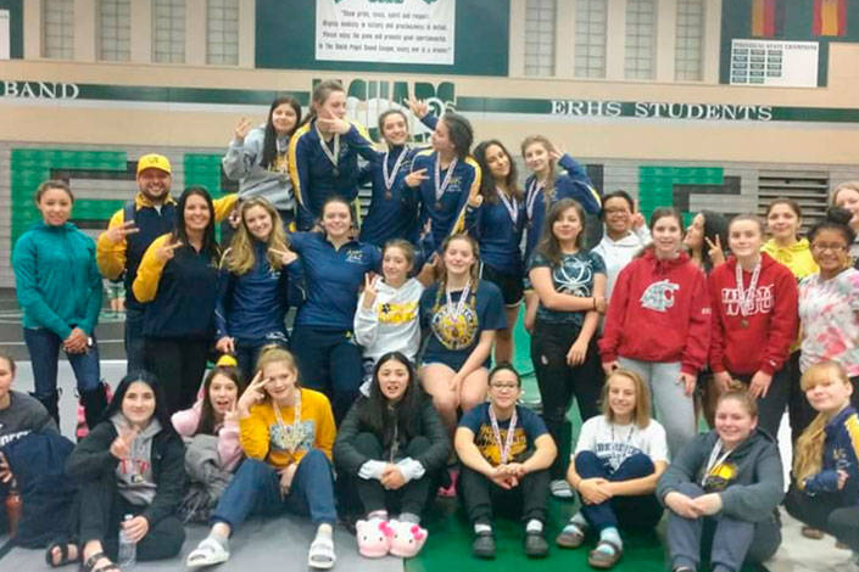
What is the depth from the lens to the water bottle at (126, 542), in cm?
356.6
